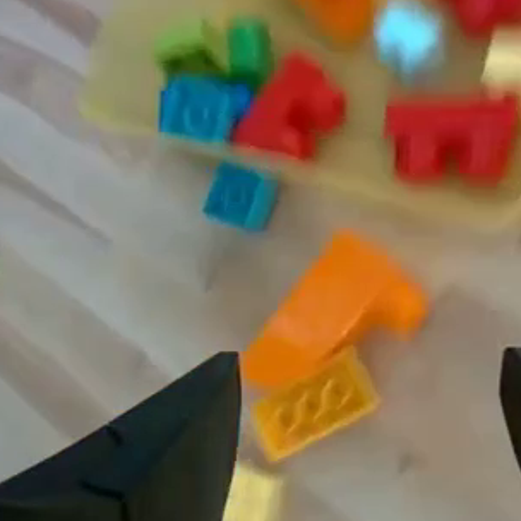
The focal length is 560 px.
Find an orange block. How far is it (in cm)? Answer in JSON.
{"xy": [333, 307], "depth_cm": 28.2}
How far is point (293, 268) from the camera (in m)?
0.327
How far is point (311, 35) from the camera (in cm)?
34.5
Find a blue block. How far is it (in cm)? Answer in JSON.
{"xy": [240, 197], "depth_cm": 32.3}
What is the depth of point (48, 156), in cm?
40.7
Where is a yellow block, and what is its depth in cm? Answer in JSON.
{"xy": [317, 401], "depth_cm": 28.6}
